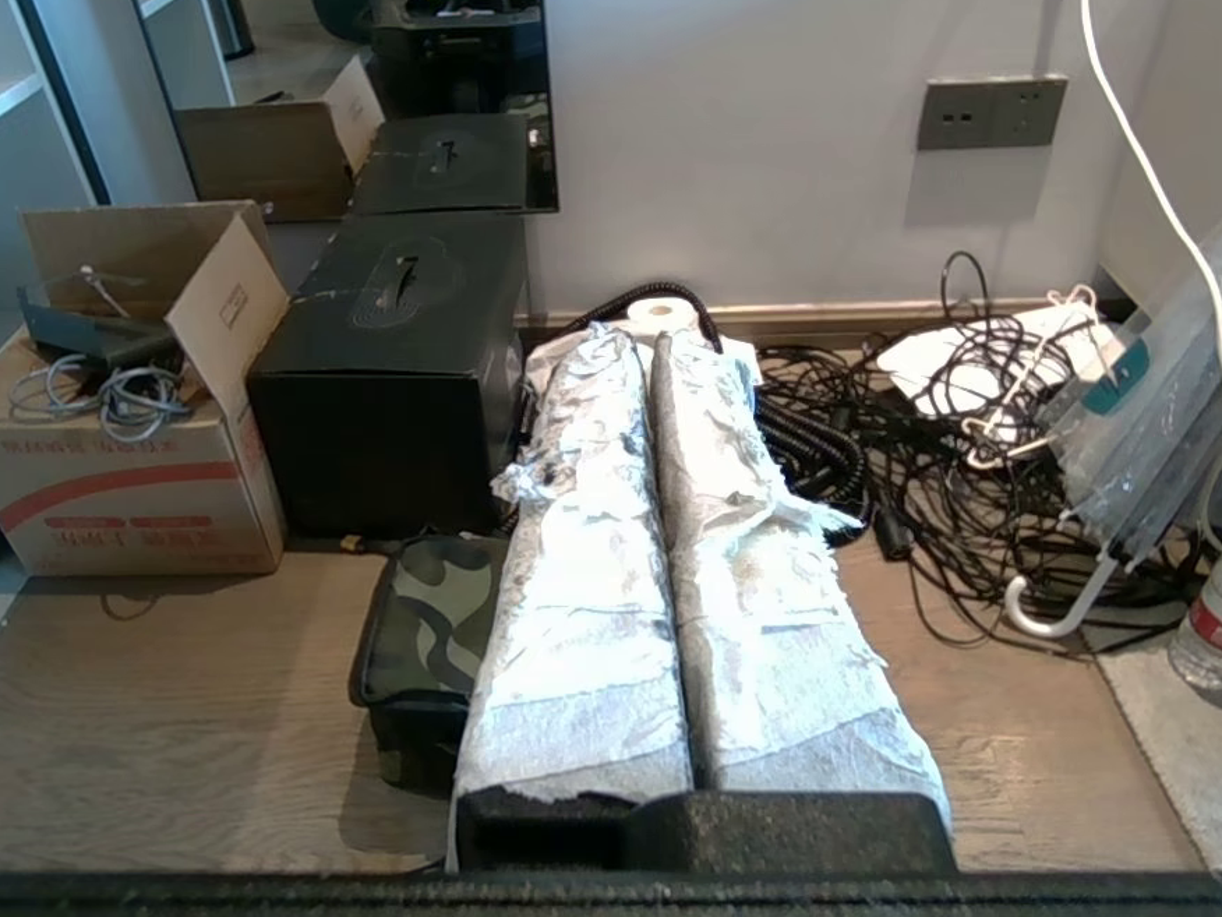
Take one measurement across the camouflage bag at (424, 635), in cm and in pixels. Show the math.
True size ≈ 22.9 cm
Endpoints: (387, 782), (450, 536)
Apparent size = √((450 − 387)² + (782 − 536)²) = 254 px
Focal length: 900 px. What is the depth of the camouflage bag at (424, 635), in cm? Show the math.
Distance = focal length × true size / apparent size = 900 × 22.9 / 254 = 81.1 cm
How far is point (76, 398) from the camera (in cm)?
96.1
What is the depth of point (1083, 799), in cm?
79.7
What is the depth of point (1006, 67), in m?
1.113
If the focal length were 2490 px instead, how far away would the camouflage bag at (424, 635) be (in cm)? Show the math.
Distance = focal length × true size / apparent size = 2490 × 22.9 / 254 = 224.5 cm
